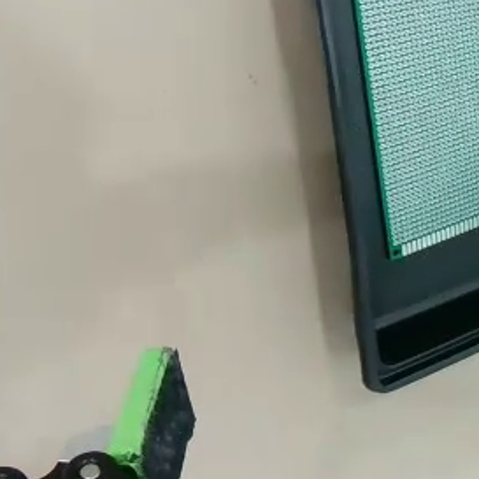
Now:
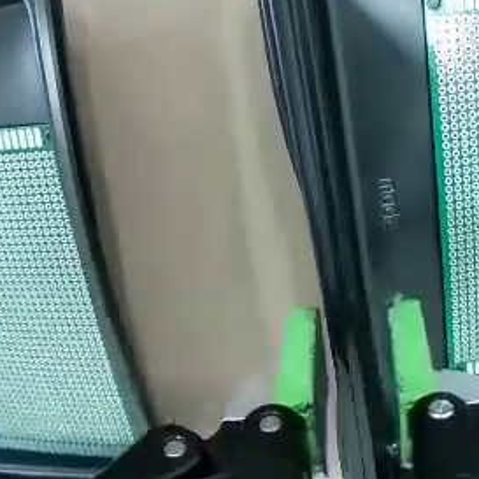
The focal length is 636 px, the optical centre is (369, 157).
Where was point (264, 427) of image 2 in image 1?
on the gripper
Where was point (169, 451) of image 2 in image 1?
on the gripper
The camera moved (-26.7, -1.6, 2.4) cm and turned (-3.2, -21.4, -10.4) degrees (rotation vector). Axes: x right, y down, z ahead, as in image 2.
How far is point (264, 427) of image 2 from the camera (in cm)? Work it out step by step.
Match in image 1: it moves with the camera, so can't triangulate
Depth by eye ≈ 10.5 cm
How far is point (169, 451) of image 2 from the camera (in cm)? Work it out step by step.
Match in image 1: it moves with the camera, so can't triangulate
Depth by eye ≈ 9.7 cm
